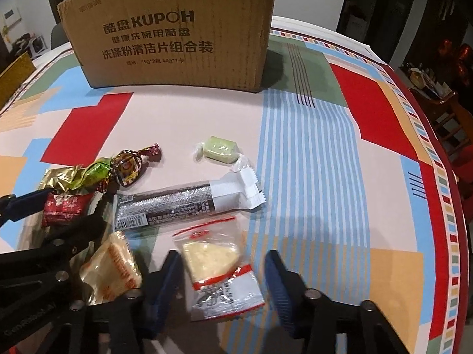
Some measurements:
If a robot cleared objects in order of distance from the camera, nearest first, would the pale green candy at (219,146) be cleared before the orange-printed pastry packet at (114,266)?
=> no
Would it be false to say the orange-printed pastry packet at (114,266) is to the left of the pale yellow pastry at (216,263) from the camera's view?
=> no
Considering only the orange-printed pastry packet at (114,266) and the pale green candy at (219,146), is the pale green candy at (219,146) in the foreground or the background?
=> the background
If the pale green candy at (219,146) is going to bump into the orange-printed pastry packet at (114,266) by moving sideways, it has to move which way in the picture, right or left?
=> left
